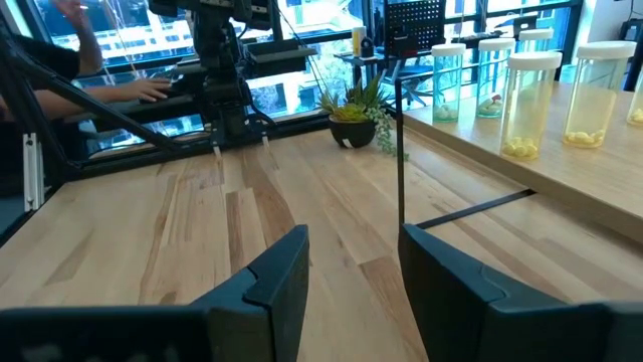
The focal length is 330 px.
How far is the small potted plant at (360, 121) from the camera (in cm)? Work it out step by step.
True span ≈ 12.0 cm
Edge pixels: (330, 129), (388, 115)
Apparent span = √((388 − 330)² + (129 − 115)²) = 60 px
Distance = focal length × true span / apparent span = 330 × 12.0 / 60 = 66.0 cm
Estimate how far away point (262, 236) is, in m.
0.42
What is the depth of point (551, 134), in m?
0.24
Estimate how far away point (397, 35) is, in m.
2.32
